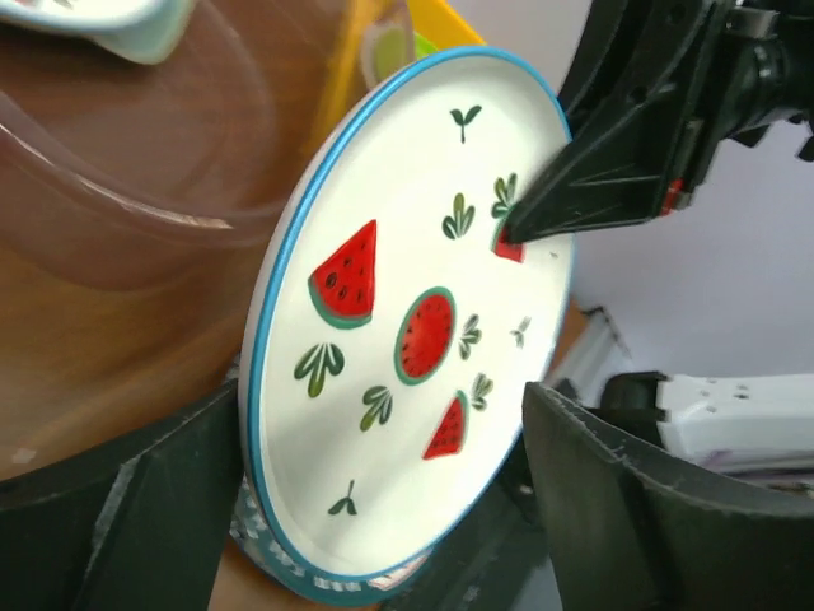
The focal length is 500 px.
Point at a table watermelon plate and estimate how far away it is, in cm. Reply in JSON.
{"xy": [402, 327], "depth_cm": 19.2}
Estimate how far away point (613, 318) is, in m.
0.79
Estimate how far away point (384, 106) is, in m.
0.14
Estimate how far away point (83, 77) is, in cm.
34.4
